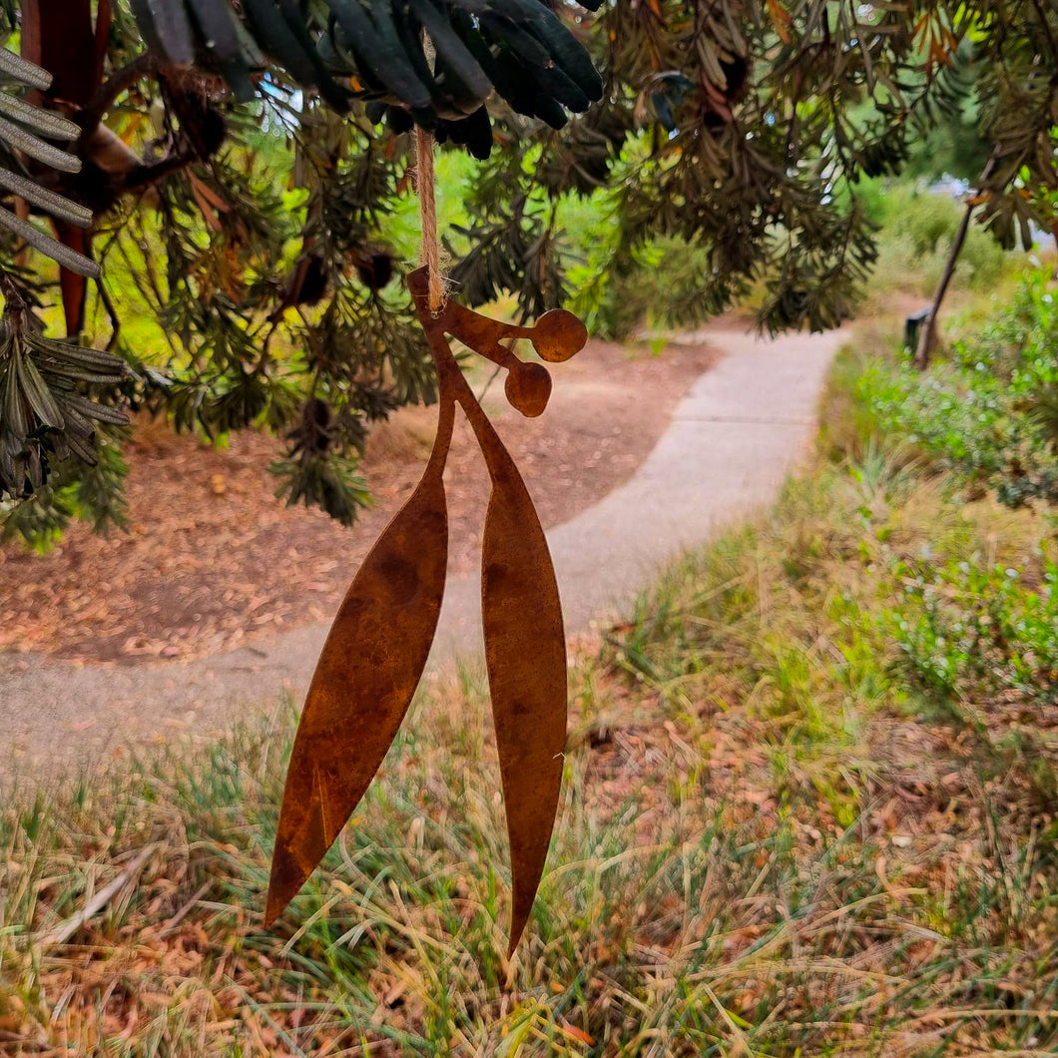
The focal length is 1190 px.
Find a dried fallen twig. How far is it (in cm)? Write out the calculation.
Location: (98, 900)
Endpoints: (41, 945), (157, 845)
Size in pixels = √((157 - 41)² + (945 - 845)²) = 153 px
True size ≈ 20.0 cm
Distance = focal length × true size / size in pixels = 1190 × 20.0 / 153 = 155.6 cm
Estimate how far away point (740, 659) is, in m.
2.319
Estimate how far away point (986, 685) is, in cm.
197.0
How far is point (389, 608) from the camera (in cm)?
88.7
